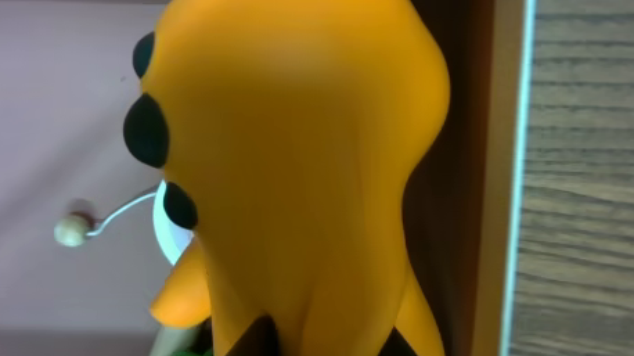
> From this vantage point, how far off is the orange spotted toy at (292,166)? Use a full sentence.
From where the picture was taken, the orange spotted toy at (292,166) is about 7.5 cm away.
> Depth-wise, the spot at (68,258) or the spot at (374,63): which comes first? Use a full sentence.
Of the spot at (68,258) and the spot at (374,63), the camera is closer to the spot at (374,63).
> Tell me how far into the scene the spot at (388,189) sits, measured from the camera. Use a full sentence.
Along the camera's viewing axis, the spot at (388,189) is 7.6 cm out.
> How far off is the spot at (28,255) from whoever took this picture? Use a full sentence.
The scene depth at the spot at (28,255) is 17.5 cm.
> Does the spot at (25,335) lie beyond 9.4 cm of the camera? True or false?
true
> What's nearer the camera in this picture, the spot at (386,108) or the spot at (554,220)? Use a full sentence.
In the comparison between the spot at (386,108) and the spot at (554,220), the closer to the camera is the spot at (386,108).
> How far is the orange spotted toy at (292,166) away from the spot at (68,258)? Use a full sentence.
The segment joining the orange spotted toy at (292,166) and the spot at (68,258) has a length of 14.1 cm.
